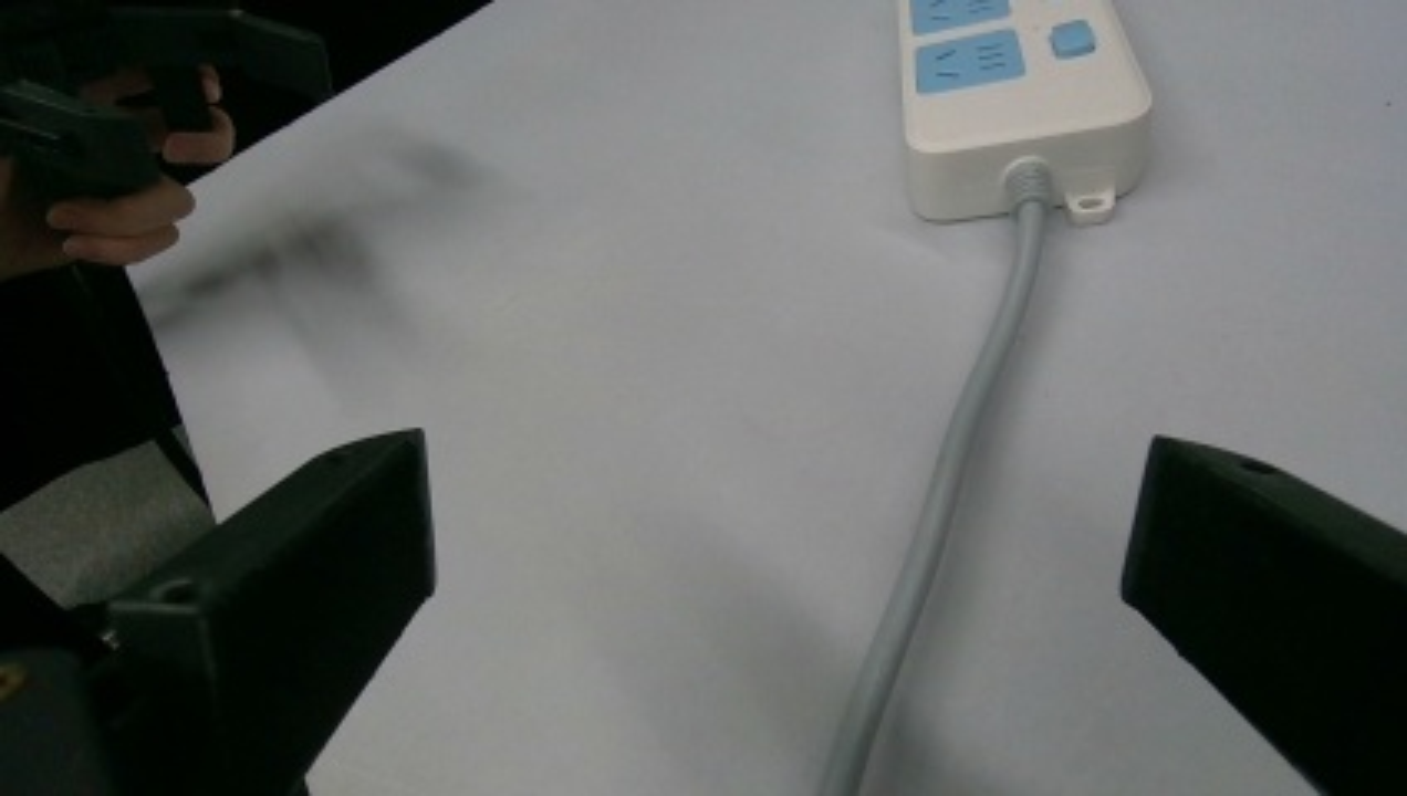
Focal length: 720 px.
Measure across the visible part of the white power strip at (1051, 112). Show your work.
True span ≈ 7.0 cm
Edge pixels: (904, 112), (1149, 112)
Span in the image = 1149 − 904 = 245 px
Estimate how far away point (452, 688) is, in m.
0.189
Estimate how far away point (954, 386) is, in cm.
19.9
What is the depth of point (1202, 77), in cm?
24.8
